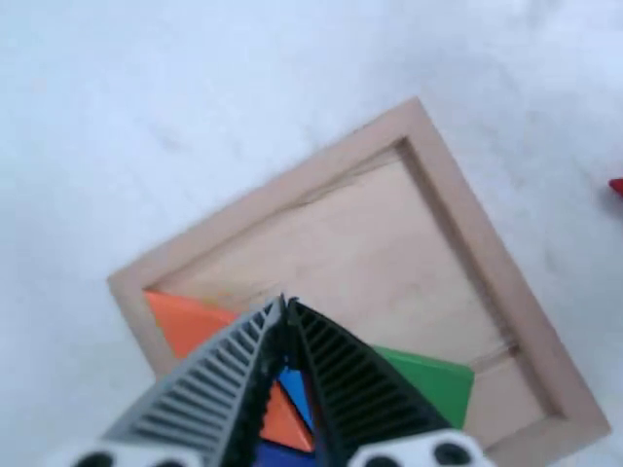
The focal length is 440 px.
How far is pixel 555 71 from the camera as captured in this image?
146 millimetres

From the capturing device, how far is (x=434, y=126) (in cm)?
14.6

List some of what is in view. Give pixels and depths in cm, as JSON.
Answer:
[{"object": "square wooden tray", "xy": [292, 180], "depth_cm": 14.8}]

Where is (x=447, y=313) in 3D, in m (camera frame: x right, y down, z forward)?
(0.045, 0.026, 0.146)

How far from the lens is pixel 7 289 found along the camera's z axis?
16.1 centimetres

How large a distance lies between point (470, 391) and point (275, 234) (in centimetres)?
8.2

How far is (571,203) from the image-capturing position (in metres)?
0.144

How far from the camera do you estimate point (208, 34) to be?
155 millimetres

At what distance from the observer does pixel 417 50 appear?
0.149m

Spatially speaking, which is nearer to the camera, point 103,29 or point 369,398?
point 369,398

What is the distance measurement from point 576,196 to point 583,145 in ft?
0.055

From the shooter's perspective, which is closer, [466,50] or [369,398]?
[369,398]

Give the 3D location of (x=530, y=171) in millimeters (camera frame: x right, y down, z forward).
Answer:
(72, -21, 146)

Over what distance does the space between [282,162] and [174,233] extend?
0.150 feet

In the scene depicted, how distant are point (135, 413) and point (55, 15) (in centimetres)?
15.1

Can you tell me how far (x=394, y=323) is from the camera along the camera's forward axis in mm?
148

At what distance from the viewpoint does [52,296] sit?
6.26 inches

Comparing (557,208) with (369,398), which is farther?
(557,208)
